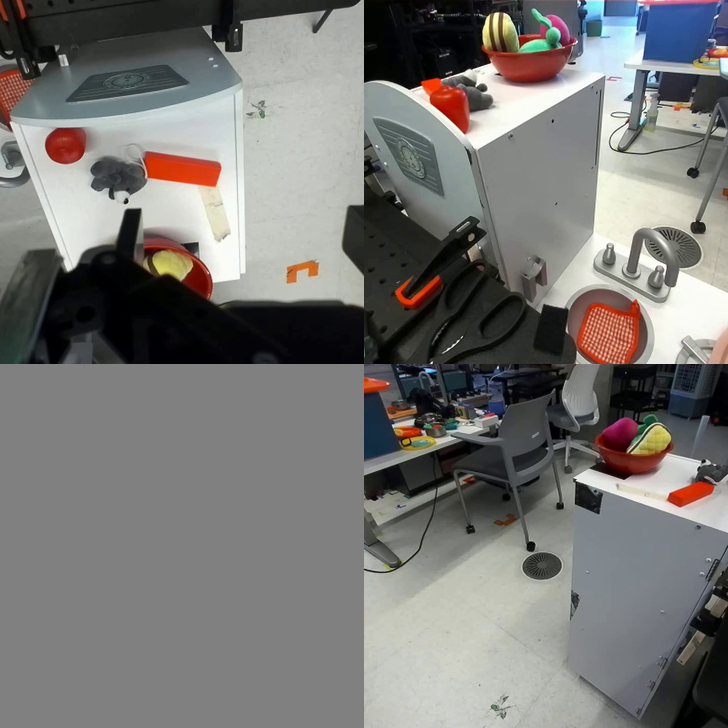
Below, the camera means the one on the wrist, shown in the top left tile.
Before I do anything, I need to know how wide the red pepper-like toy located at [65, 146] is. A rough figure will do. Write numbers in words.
forty millimetres
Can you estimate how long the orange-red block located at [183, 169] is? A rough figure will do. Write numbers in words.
eighty-eight millimetres
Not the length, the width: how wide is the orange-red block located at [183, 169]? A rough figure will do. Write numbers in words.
thirty-one millimetres
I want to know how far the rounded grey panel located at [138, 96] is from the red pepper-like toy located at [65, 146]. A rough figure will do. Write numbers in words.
ninety-three millimetres
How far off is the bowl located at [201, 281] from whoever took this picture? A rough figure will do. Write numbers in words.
four hundred ninety-four millimetres
